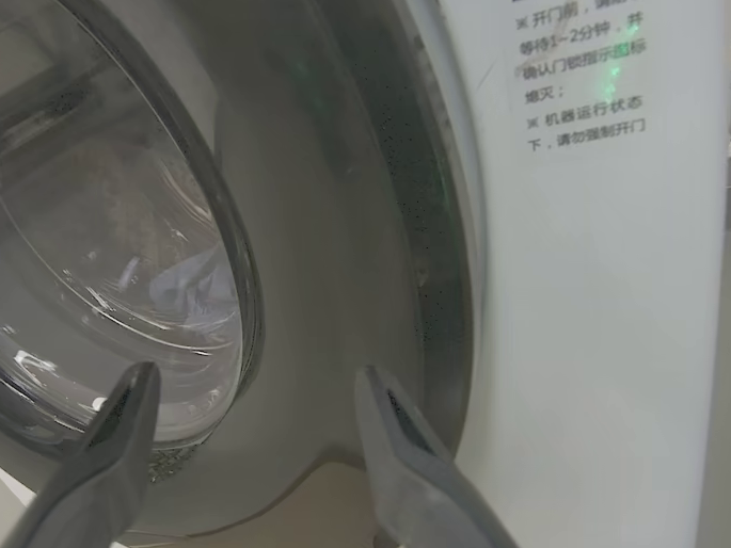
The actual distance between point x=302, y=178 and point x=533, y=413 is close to 0.138 meters.
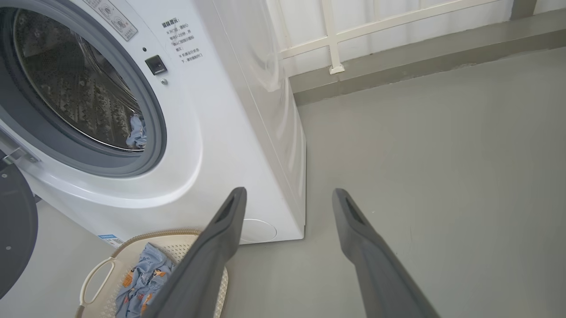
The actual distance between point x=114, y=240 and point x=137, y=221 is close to 0.162 meters.
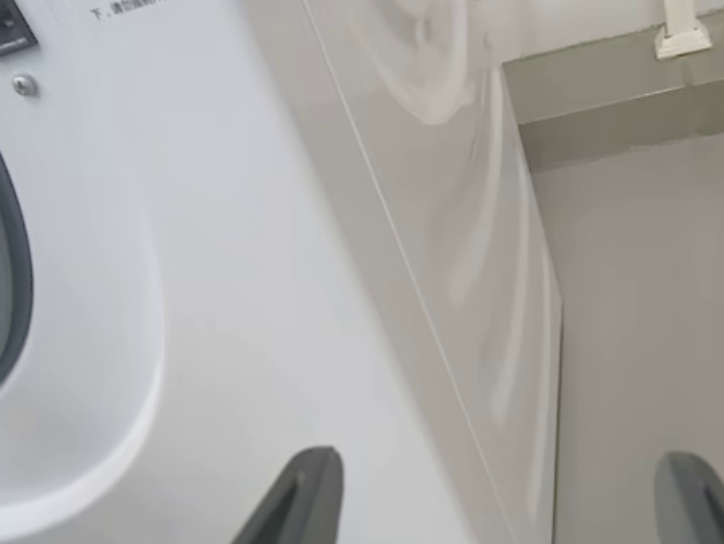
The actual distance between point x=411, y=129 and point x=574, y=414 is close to 0.352 meters.
